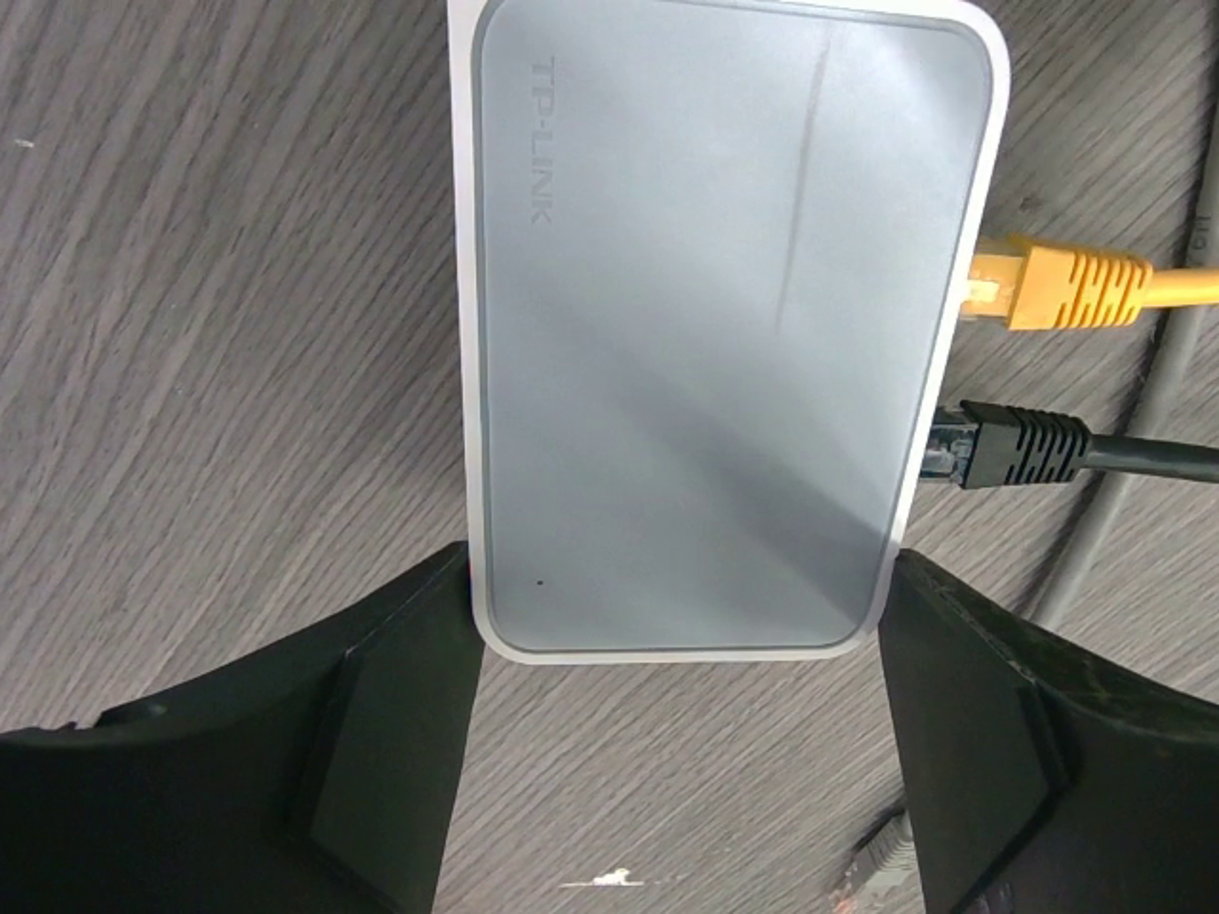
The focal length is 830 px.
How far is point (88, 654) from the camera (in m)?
0.17
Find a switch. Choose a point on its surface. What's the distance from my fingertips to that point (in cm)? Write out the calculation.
Where the fingertips would meet: pixel (675, 559), depth ≈ 14.9 cm
Switch: pixel (705, 326), depth ≈ 11.3 cm
Ahead = object depth − fingertip depth = 11.3 − 14.9 = -3.6 cm
Right of the fingertips ≈ 0.5 cm
Down from the fingertips ≈ -3.6 cm
Straight-line distance = √(ahead² + right² + down²) = √((-3.6)² + 0.5² + (-3.6)²) = 5.1 cm
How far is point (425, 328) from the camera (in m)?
0.14
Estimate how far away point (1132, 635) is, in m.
0.20
